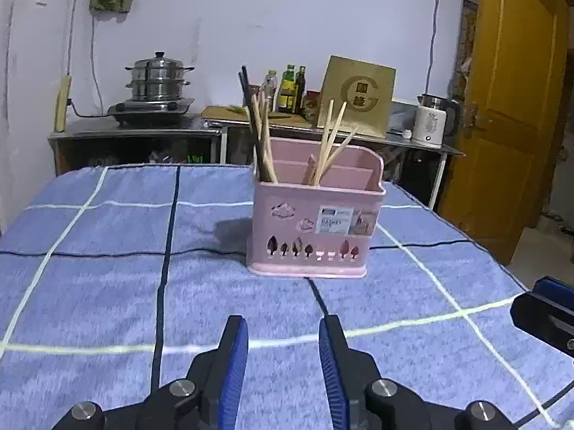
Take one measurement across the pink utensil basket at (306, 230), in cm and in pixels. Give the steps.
True size: about 13.7 cm
Opposite edges: (254, 204), (376, 217)
Size in the image = sqrt((376 - 254)^2 + (217 - 204)^2) = 123 px
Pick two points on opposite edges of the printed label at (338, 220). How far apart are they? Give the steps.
True size: about 3.9 cm
Opposite edges: (317, 220), (351, 221)
Size in the image = sqrt((351 - 317)^2 + (221 - 220)^2) = 34 px
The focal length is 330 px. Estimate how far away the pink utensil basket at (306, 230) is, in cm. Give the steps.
Depth = focal length * true size / size in the image = 330 * 13.7 / 123 = 36.8 cm
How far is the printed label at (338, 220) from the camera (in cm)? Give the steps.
Depth = focal length * true size / size in the image = 330 * 3.9 / 34 = 37.9 cm
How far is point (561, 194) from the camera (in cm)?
277.0
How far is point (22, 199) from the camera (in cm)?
93.4
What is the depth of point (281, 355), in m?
0.27
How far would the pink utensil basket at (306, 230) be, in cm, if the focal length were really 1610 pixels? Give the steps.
Depth = focal length * true size / size in the image = 1610 * 13.7 / 123 = 179.3 cm
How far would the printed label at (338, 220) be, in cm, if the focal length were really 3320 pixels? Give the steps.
Depth = focal length * true size / size in the image = 3320 * 3.9 / 34 = 380.8 cm
